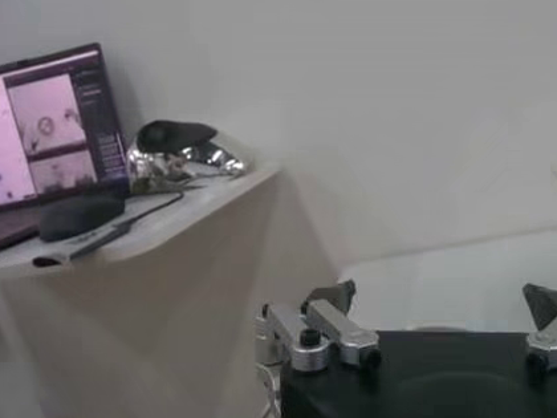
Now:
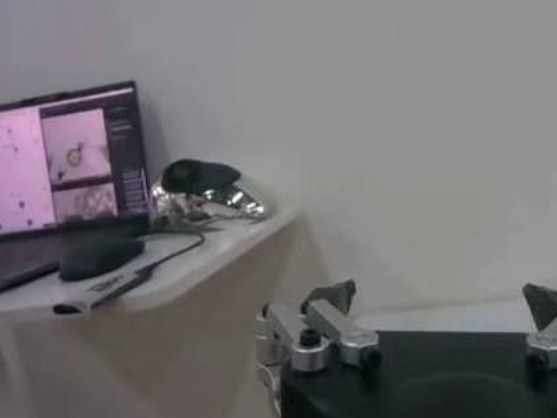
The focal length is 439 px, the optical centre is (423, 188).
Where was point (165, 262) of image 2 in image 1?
[144, 216]
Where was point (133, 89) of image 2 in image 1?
[97, 52]
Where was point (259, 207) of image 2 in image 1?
[238, 164]
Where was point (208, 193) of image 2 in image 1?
[186, 151]
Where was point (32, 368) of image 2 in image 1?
[32, 338]
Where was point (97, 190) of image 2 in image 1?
[74, 158]
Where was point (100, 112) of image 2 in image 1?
[66, 77]
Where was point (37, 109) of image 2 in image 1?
[1, 78]
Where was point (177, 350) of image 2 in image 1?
[172, 312]
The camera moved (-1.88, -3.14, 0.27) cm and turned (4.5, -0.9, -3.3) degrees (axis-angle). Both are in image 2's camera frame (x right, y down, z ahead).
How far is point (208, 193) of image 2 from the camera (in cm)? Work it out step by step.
Match in image 1: (186, 151)
Lens distortion: small
Corrected for the turn = (186, 151) rotated by (-4.5, 0.9, 3.3) degrees = (197, 173)
Shift in y = 173 - 193 = -20 px
Pixels from centre = 173 - 188 = -15 px
Depth = (focal length * move down - pixels from centre * move ahead) / shift = (439 * (-3.14) - (-15) * 0.27) / (-20) = (-1378.46 - (-4.05)) / (-20) = -1374.41 / (-20) = 68.7 cm
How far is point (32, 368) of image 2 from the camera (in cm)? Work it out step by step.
Match in image 1: (32, 338)
Lens distortion: small
Corrected for the turn = (32, 338) rotated by (-4.5, 0.9, 3.3) degrees = (24, 352)
Shift in y = 352 - 368 = -16 px
Pixels from centre = 352 - 188 = 164 px
Depth = (focal length * move down - pixels from centre * move ahead) / shift = (439 * (-3.14) - 164 * 0.27) / (-16) = (-1378.46 - 44.28) / (-16) = -1422.74 / (-16) = 88.9 cm
